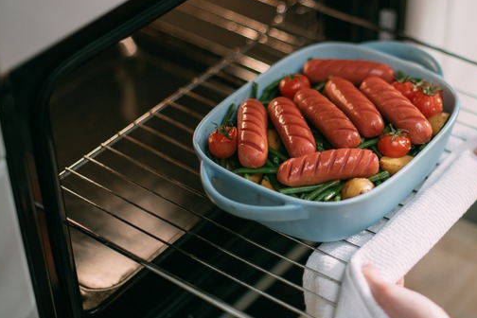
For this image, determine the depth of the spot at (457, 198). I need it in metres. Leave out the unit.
1.42
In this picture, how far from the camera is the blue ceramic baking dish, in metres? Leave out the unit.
1.33
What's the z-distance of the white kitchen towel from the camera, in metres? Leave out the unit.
1.36
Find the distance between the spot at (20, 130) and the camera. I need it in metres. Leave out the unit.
1.20
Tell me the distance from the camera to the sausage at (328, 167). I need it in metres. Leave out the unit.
1.36
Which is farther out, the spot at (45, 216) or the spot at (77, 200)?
spot at (77, 200)
